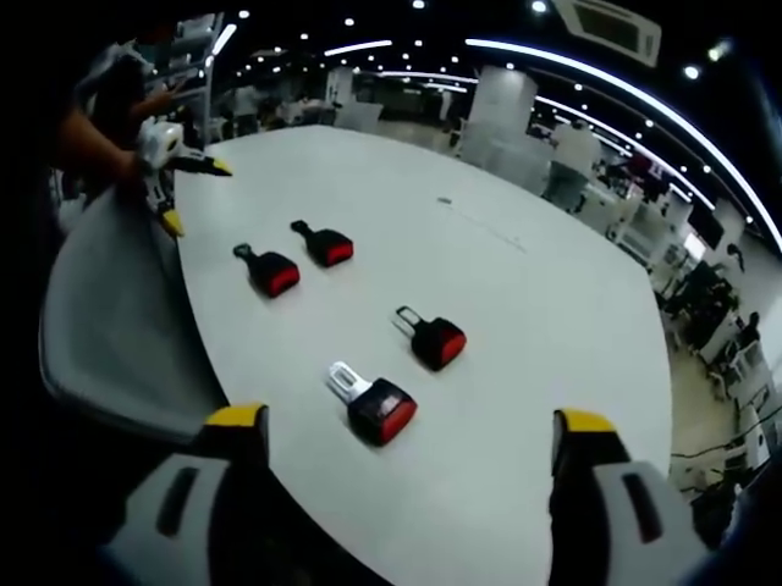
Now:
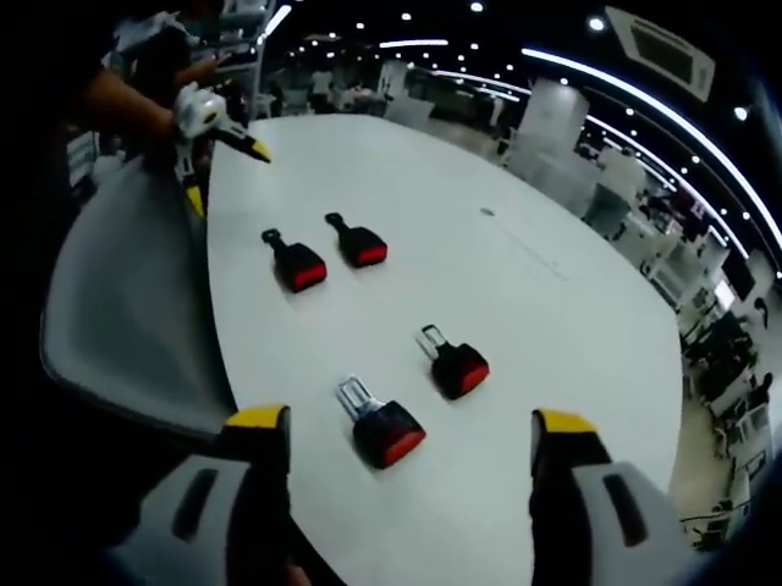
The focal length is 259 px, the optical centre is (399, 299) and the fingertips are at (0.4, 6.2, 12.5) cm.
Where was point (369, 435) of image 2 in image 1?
[363, 415]
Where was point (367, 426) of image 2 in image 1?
[360, 407]
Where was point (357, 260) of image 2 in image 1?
[326, 260]
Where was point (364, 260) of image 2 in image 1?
[333, 259]
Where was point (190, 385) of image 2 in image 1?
[184, 389]
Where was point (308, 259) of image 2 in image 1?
[280, 265]
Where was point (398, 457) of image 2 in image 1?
[395, 432]
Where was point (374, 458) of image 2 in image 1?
[372, 436]
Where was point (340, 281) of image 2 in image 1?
[313, 281]
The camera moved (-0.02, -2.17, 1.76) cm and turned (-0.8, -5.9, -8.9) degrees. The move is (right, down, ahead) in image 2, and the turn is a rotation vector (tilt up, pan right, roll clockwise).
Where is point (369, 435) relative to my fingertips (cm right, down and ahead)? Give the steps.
In image 1: (363, 415)
Lens distortion: too large to triangulate
Depth ≈ 18.7 cm
Right of the camera ≈ -2.4 cm
Down from the camera ≈ 11.0 cm
Offset = (right, down, depth) - fingertips = (-2.4, 11.0, 18.7) - (0.4, 6.2, 12.5) = (-2.8, 4.8, 6.2) cm
Between the fingers? no
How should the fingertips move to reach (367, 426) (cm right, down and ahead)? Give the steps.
In image 1: (360, 407)
Lens distortion: too large to triangulate
Depth ≈ 19.3 cm
Right of the camera ≈ -2.6 cm
Down from the camera ≈ 10.4 cm
Offset = (right, down, depth) - fingertips = (-2.6, 10.4, 19.3) - (0.4, 6.2, 12.5) = (-3.0, 4.2, 6.8) cm
Between the fingers? no
